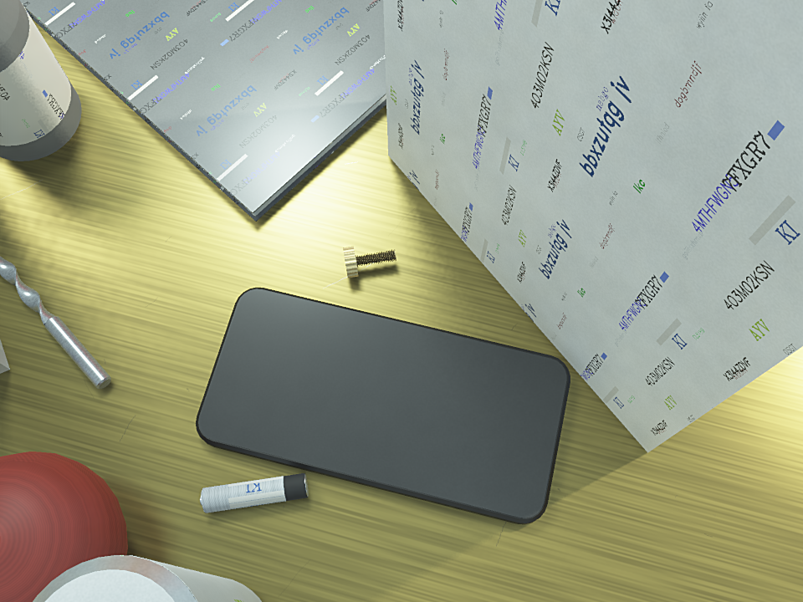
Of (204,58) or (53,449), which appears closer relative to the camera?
(53,449)

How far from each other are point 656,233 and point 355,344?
165 millimetres

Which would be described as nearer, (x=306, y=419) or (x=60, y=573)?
(x=60, y=573)

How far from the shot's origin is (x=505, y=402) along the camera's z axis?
37.5cm

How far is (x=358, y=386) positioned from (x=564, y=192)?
0.447ft

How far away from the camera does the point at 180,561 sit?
360mm

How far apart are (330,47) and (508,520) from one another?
0.819ft

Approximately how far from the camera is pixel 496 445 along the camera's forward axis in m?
0.368

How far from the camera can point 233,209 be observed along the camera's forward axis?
417 millimetres

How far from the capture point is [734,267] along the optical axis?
0.234 m

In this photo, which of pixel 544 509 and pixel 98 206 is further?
pixel 98 206

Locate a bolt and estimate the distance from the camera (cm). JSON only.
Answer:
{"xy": [363, 259], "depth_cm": 39.8}

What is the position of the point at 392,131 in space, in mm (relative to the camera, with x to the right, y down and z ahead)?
(-4, -79, 400)

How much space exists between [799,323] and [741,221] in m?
0.032

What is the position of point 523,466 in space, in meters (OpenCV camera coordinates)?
(0.052, 0.071, 0.365)

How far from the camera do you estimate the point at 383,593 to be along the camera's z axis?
0.355m

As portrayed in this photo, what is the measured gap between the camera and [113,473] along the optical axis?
0.373 meters

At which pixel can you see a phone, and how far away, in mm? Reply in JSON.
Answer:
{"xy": [387, 405], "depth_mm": 375}

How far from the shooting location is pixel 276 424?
0.372m
